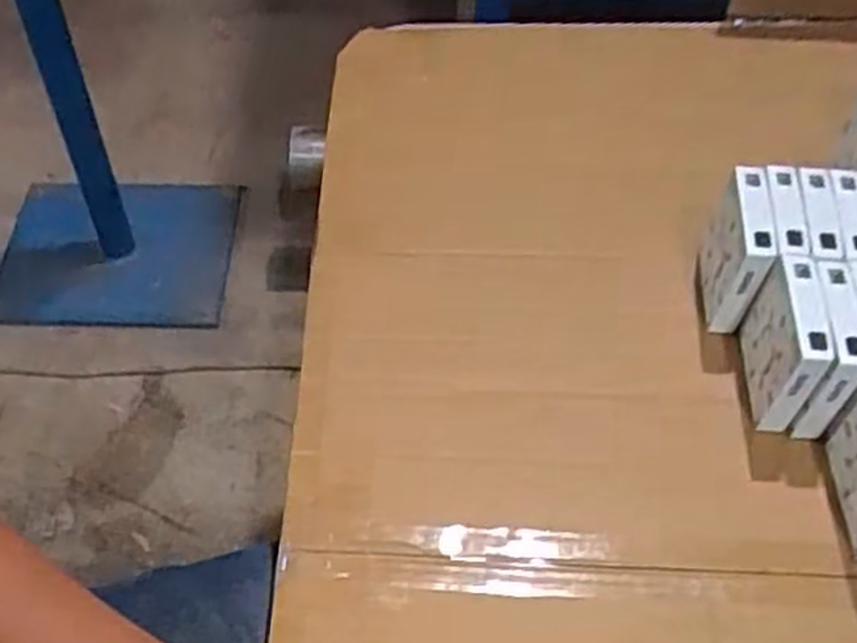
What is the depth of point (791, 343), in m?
0.589
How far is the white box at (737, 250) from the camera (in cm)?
65.1
